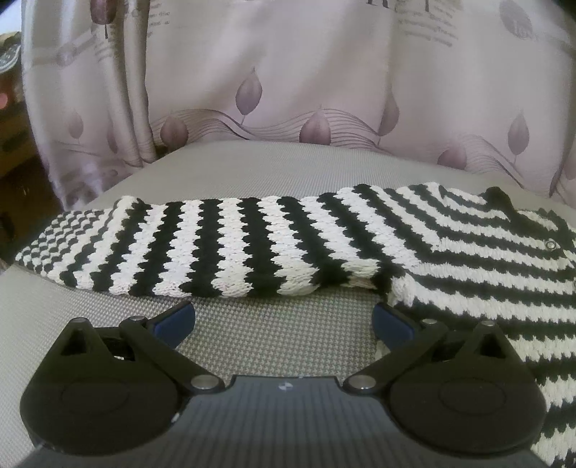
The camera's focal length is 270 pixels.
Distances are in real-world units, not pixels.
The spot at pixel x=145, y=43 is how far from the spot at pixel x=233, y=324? around 512 mm
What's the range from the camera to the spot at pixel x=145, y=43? around 349 mm
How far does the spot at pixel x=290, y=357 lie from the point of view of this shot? around 144 mm
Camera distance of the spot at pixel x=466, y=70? around 312 mm
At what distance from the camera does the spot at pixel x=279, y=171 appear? around 366 mm
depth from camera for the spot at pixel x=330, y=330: around 159 mm
